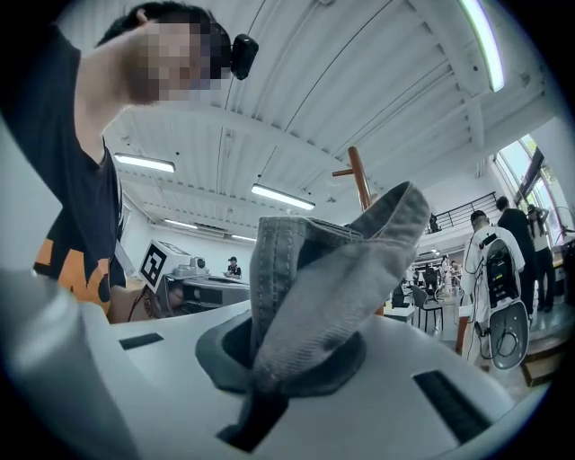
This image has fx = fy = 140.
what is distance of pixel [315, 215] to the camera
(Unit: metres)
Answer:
3.605 m
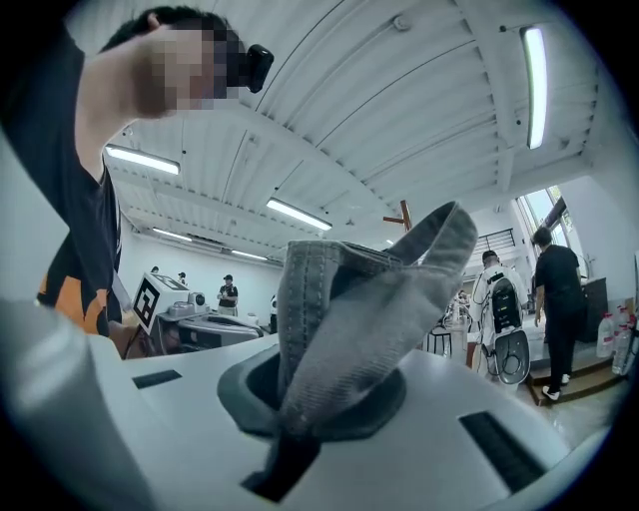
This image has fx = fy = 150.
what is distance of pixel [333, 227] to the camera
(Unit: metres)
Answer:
3.373 m
